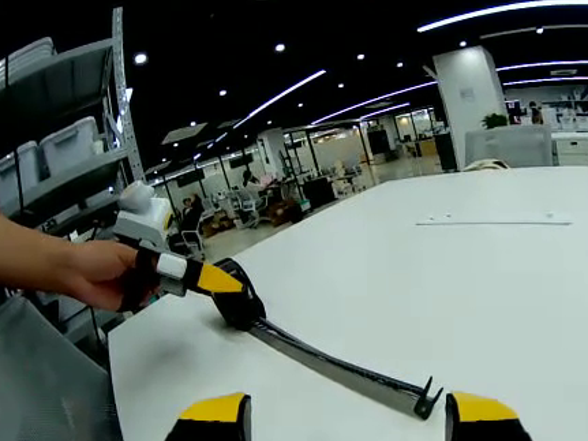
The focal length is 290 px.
Operator: Let me know the depth of the spot at (579, 258).
Robot: 0.210 metres
Operator: Roughly how much farther back than the spot at (580, 261) is the spot at (113, 336)?
Robot: 0.292 metres
Operator: closer to camera: the spot at (337, 247) or the spot at (270, 245)?
Robot: The spot at (337, 247)
